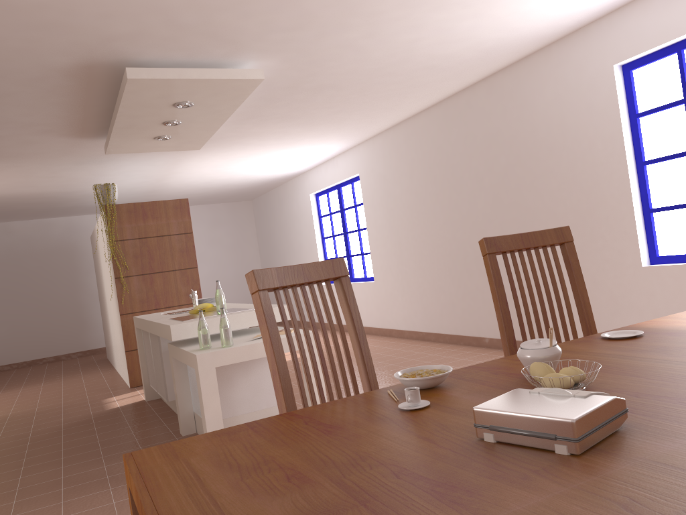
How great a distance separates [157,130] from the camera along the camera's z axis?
5034mm

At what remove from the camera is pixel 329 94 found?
17.0 ft

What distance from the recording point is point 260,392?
393cm

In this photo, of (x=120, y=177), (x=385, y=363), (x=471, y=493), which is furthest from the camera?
(x=120, y=177)

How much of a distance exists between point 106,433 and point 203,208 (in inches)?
296

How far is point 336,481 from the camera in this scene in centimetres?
86

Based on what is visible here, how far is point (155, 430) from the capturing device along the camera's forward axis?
440cm

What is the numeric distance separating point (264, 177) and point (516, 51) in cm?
525

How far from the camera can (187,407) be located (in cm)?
414

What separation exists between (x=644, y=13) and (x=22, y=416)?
6.20 m

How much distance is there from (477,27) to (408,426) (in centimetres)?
362

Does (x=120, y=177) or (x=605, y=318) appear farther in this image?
(x=120, y=177)

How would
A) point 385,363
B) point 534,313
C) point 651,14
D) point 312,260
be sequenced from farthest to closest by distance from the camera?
1. point 312,260
2. point 385,363
3. point 651,14
4. point 534,313

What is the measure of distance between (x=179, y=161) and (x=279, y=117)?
6.38ft

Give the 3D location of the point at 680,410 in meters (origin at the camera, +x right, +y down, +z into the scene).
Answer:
(0.54, 0.25, 0.96)

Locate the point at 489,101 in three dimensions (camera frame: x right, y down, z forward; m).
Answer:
(1.32, -1.41, 5.38)

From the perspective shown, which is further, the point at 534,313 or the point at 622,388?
the point at 534,313

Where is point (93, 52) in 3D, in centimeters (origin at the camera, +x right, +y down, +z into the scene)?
(-150, -123, 357)

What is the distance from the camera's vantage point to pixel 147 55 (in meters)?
3.74

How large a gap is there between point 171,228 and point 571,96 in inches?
172

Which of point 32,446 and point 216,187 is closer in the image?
point 32,446

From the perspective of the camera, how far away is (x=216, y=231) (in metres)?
11.7

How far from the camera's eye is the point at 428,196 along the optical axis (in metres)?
6.43
